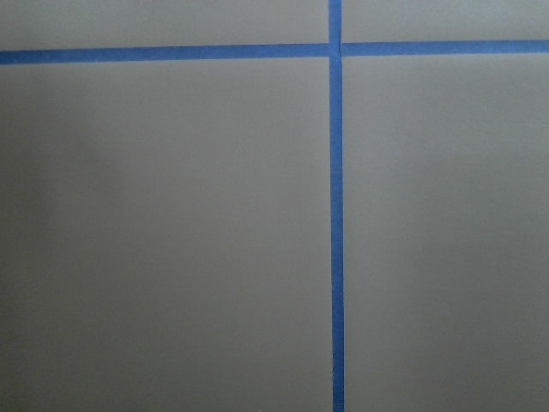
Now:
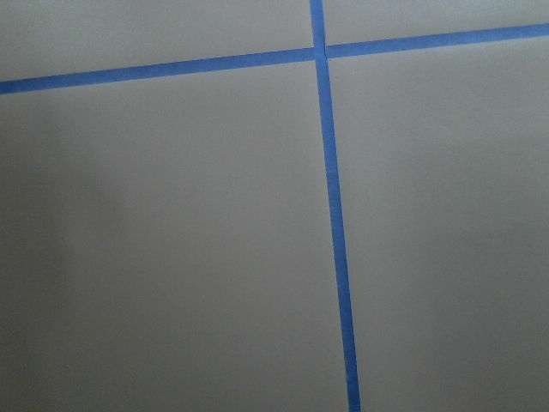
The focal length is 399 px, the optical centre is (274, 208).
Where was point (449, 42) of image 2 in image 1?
[467, 50]
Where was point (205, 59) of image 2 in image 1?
[215, 46]
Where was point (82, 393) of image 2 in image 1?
[68, 377]
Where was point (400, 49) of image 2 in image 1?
[416, 53]
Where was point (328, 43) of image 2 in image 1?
[343, 40]
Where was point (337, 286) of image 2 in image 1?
[332, 287]
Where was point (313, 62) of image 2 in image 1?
[327, 58]
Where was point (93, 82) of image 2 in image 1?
[95, 60]
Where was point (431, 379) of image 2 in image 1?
[415, 383]
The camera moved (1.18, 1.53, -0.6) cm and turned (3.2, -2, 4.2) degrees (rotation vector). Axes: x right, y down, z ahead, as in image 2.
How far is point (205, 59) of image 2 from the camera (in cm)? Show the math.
In image 1: (215, 46)
Lens distortion: small
Corrected for the turn = (215, 46) rotated by (-3.2, 2, -4.2) degrees = (220, 76)
Shift in y = 76 − 59 = 17 px
Pixels from centre = 76 − 208 = -132 px
Depth = (focal length × move down − pixels from centre × move ahead) / shift = (399 × 1.53 − (-132) × (-0.6)) / 17 = (610.47 − 79.2) / 17 = 531.27 / 17 = 31.3 cm
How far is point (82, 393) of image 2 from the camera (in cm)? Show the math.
In image 1: (68, 377)
Lens distortion: small
Corrected for the turn = (68, 377) rotated by (-3.2, 2, -4.2) degrees = (94, 415)
Shift in y = 415 − 393 = 22 px
Pixels from centre = 415 − 208 = 207 px
Depth = (focal length × move down − pixels from centre × move ahead) / shift = (399 × 1.53 − 207 × (-0.6)) / 22 = (610.47 − (-124.2)) / 22 = 734.67 / 22 = 33.4 cm
